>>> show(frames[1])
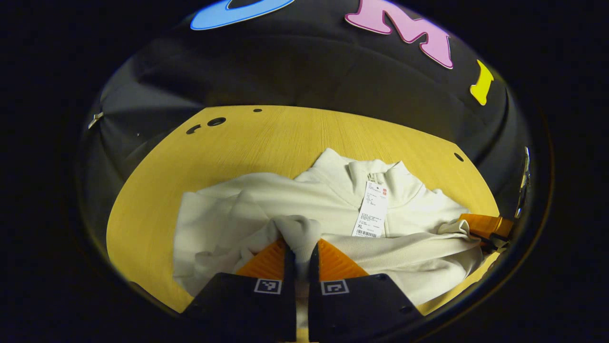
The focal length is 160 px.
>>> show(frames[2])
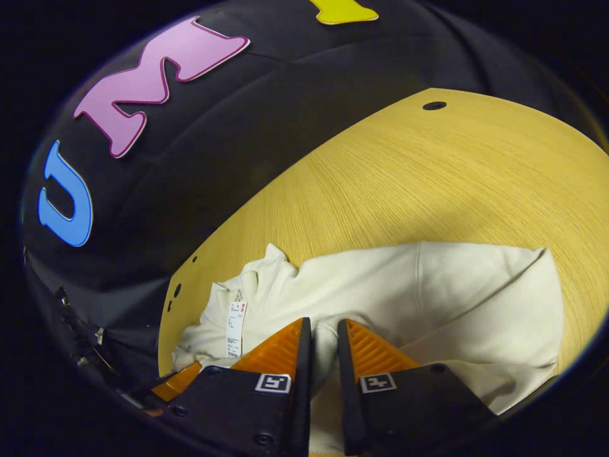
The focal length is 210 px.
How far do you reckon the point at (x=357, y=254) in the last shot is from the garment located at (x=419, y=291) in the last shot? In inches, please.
3.2
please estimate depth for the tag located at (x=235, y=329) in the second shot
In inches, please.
9.9
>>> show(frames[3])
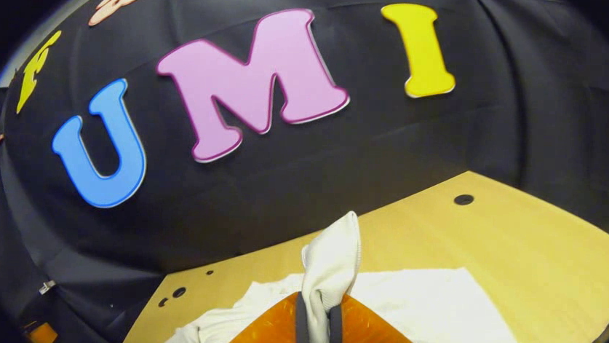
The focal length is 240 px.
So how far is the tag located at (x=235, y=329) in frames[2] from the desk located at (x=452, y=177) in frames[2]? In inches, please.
14.7
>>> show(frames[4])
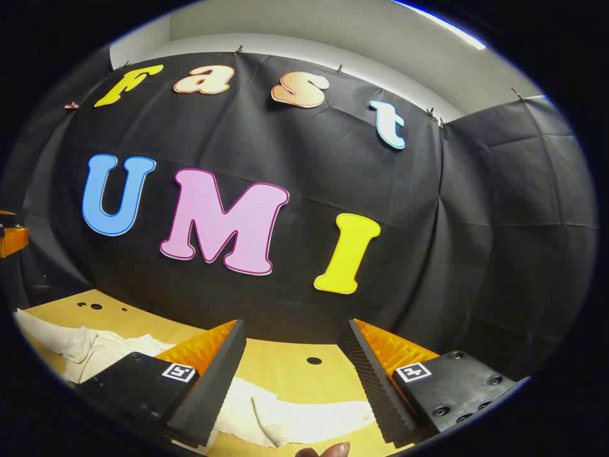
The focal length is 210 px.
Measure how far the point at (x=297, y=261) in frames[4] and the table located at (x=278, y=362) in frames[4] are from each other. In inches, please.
16.0
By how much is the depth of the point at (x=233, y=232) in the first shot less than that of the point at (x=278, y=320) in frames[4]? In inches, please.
21.3
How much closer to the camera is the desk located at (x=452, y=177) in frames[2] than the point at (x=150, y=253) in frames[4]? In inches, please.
13.5
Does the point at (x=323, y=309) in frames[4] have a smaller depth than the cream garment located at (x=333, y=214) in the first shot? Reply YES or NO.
NO.
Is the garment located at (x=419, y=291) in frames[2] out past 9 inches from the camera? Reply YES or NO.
NO.
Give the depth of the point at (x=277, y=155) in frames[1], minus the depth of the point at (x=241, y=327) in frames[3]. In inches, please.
-3.5
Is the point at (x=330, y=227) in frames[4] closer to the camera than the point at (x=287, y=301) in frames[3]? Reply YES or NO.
NO.
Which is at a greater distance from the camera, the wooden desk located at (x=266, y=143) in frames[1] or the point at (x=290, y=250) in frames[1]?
wooden desk located at (x=266, y=143) in frames[1]
